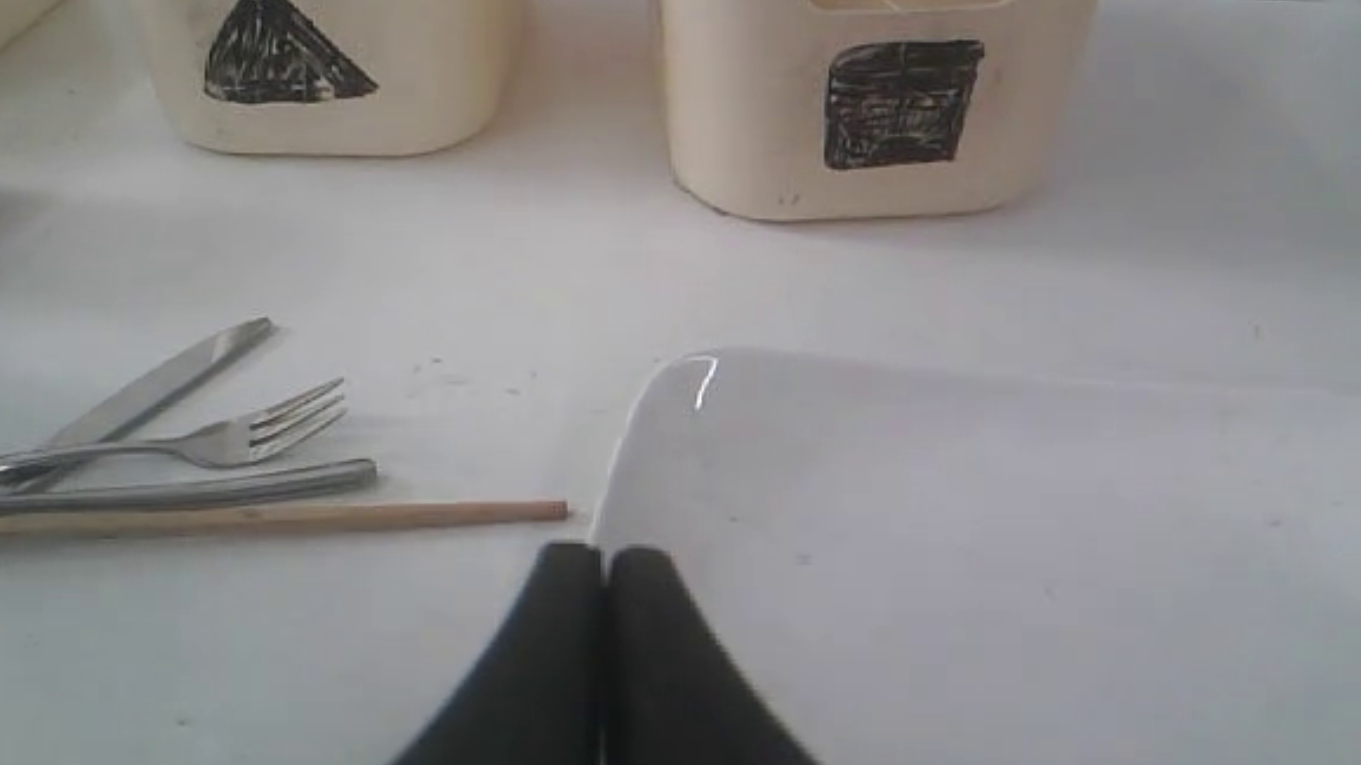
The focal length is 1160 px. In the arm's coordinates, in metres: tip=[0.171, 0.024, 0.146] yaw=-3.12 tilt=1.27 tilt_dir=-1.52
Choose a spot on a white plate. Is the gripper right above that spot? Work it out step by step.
White plate: at (985, 601)
Spot straight below the gripper: below the picture
Error right in the picture ≈ 0.096 m
Error up in the picture ≈ 0.134 m
Picture right, in the arm's axes = (cos(yaw), sin(yaw)) = (cos(-3.12), sin(-3.12)) = (-1.000, -0.022)
Picture up, in the arm's axes = (-sin(yaw), cos(yaw)) = (0.022, -1.000)
Move = error right × picture right + error up × picture up = 0.096 × (-1.000, -0.022) + 0.134 × (0.022, -1.000) = (-0.093, -0.136) m
Target = tip + move = (0.171, 0.024) + (-0.093, -0.136) = (0.078, -0.112) m
Length of the move = √((-0.093)² + (-0.136)²) = 0.165 m
Lined up (within 0.02 m)? 0.165 ≥ 0.02, so no
